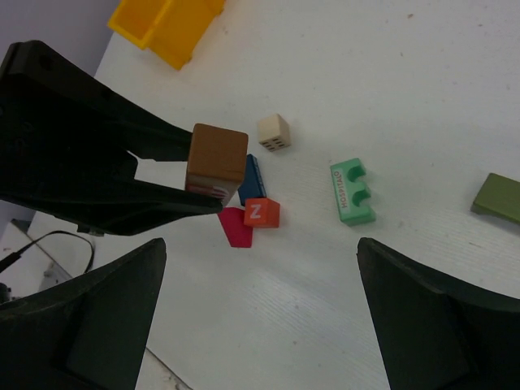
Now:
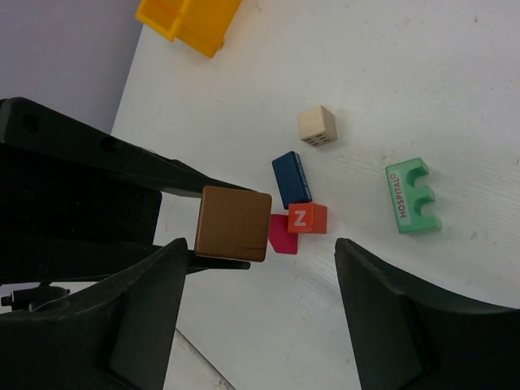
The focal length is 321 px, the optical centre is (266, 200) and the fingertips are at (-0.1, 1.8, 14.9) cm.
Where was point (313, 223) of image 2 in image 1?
[267, 217]
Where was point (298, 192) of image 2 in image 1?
[254, 190]
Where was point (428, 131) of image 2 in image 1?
[366, 139]
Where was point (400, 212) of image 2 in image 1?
[341, 203]
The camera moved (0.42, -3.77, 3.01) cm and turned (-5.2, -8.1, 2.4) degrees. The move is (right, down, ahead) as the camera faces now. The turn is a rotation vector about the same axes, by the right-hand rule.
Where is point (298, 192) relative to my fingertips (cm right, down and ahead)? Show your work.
In image 1: (254, 190)
Lens distortion: small
With the camera's turn undone = (254, 190) rotated by (5.2, 8.1, -2.4) degrees = (299, 160)
Shift in y = 160 - 192 = -32 px
Pixels from centre = 160 - 200 = -40 px
Depth = (focal length * move down - pixels from centre * move ahead) / shift = (321 * (-3.77) - (-40) * 3.01) / (-32) = (-1210.17 - (-120.4)) / (-32) = -1089.77 / (-32) = 34.1 cm
Right of the camera = (x - centre x) * depth / focal length = (298 - 266) * 34.1 / 321 = 3.4 cm
Down from the camera = (y - centre y) * depth / focal length = (192 - 200) * 34.1 / 321 = -0.8 cm
Offset = (right, down, depth) - fingertips = (3.4, -0.8, 34.1) - (-0.1, 1.8, 14.9) = (3.5, -2.6, 19.2) cm
If I closed now, would that point be between the fingertips? no
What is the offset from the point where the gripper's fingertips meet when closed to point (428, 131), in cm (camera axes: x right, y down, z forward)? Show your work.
In image 1: (366, 139)
Lens distortion: small
With the camera's turn undone = (366, 139) rotated by (5.2, 8.1, -2.4) degrees = (418, 98)
Shift in y = 98 - 131 = -33 px
Pixels from centre = 98 - 200 = -102 px
Depth = (focal length * move down - pixels from centre * move ahead) / shift = (321 * (-3.77) - (-102) * 3.01) / (-33) = (-1210.17 - (-307.02)) / (-33) = -903.15 / (-33) = 27.4 cm
Right of the camera ~ 14.0 cm
Down from the camera ~ -5.9 cm
Offset = (right, down, depth) - fingertips = (14.0, -5.9, 27.4) - (-0.1, 1.8, 14.9) = (14.1, -7.7, 12.5) cm
If I closed now, would that point be between the fingertips? no
